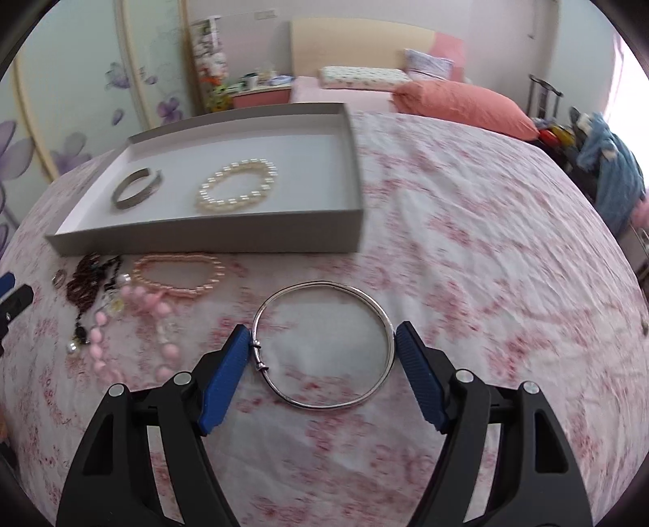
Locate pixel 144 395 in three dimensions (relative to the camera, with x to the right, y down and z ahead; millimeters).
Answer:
(-64, 47, 63)

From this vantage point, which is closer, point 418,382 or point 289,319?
point 418,382

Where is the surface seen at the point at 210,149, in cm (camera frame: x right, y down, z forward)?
(-13.2, -13.2, 24.9)

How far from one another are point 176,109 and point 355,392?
2091 mm

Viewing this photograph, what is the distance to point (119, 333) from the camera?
11.6cm

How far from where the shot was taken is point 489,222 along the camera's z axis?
0.171 metres

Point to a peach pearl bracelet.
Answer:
[179, 274]

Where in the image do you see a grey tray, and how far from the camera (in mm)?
(203, 237), 138 mm

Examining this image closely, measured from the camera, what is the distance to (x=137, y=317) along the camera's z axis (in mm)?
124

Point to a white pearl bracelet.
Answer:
[237,187]

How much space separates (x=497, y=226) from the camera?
17.0 centimetres

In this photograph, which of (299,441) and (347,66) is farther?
(347,66)

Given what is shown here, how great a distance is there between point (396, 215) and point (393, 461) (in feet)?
0.511

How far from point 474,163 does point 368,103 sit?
47.89 inches

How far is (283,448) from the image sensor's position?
0.285 feet

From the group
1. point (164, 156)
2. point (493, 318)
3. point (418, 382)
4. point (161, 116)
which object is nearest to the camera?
point (418, 382)

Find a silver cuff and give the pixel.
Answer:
[136, 189]

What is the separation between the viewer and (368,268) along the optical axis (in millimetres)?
146

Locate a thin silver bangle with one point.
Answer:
(325,345)

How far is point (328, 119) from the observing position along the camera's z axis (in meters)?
0.260

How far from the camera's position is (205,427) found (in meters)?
0.058

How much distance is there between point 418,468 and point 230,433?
8.7 cm
